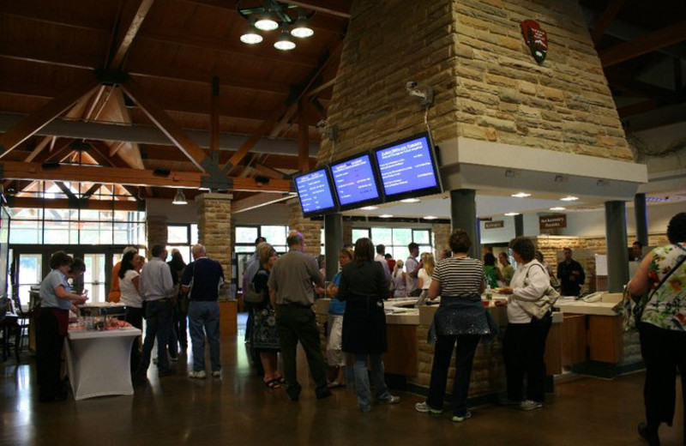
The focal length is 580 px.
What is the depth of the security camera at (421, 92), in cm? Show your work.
Endpoints: (406, 82), (432, 104)
Physical size ≈ 35.2 cm
Size in the image = √((432 - 406)² + (104 - 82)²) = 34 px
Depth = focal length · physical size / size in the image = 580 · 35.2 / 34 = 600.5 cm
